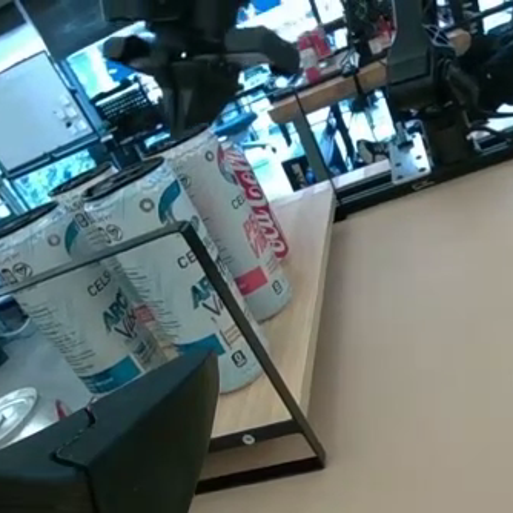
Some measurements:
### When the gripper slides sideways to push the silver can seen at x=22, y=413, which side of the gripper trails, right or left, from the camera's view? Answer in JSON.
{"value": "right"}

### Counting the red can seen at x=234, y=166 and the silver can seen at x=22, y=413, how many lie further right in the image than the silver can seen at x=22, y=413: one or none? Answer in JSON.
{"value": "one"}

### If the arm picks up objects in order from the left of the image to the right, which does it grab first, the black lid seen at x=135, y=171 or the red can seen at x=234, y=166? Answer in JSON.
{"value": "the black lid"}

### Would the red can seen at x=234, y=166 lead if the silver can seen at x=22, y=413 and the red can seen at x=234, y=166 got reeled in toward the camera together? Answer in JSON.
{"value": "no"}

### If the silver can seen at x=22, y=413 were picked up and set down right beside the red can seen at x=234, y=166, would it have moved mostly toward the camera or away from the camera? Answer in JSON.
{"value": "away from the camera"}

